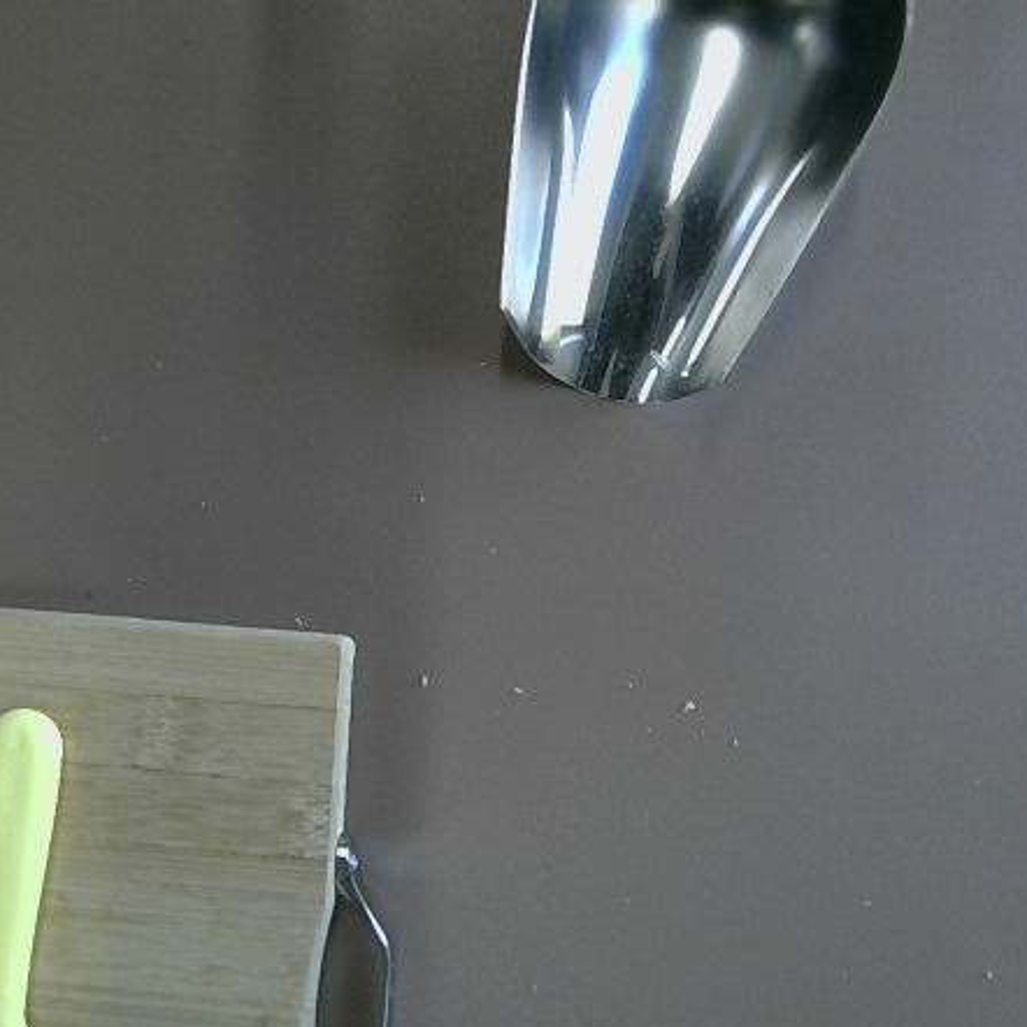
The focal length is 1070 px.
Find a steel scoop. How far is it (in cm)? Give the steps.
Position in the image: (688, 128)
Opposite edges: (512, 178), (824, 205)
Size in the image = sqrt((824 - 512)**2 + (205 - 178)**2) = 313 px
Real size ~ 8.5 cm
Depth = focal length * real size / size in the image = 1070 * 8.5 / 313 = 29.1 cm
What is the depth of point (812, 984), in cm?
32.7
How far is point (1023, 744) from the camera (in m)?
0.322
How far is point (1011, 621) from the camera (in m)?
0.321
